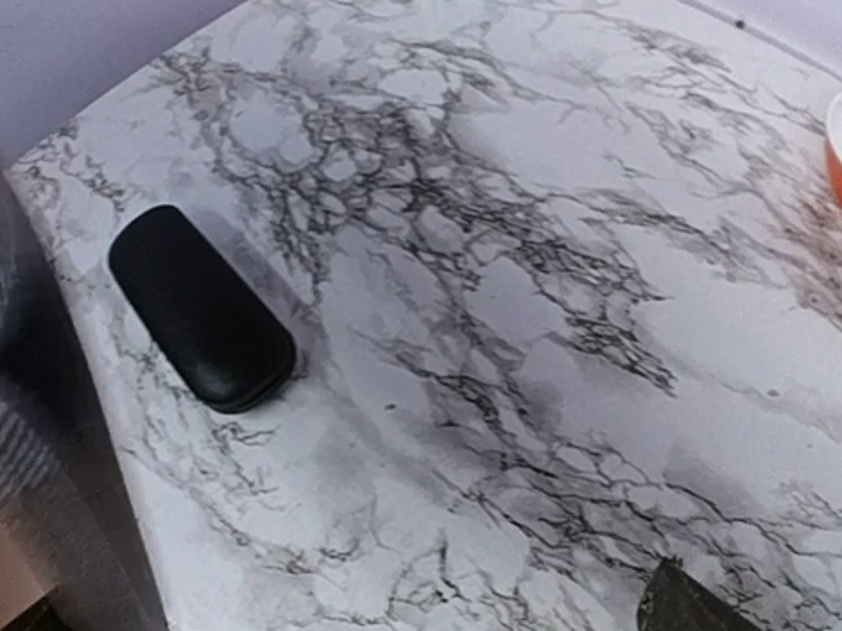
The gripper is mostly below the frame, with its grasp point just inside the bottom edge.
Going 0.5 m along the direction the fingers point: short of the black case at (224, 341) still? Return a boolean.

false

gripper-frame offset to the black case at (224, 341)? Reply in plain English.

The fingertips will meet the black case at (224, 341) after a gripper-frame move of 7.5 cm to the left, 6.9 cm down and 21.7 cm forward.

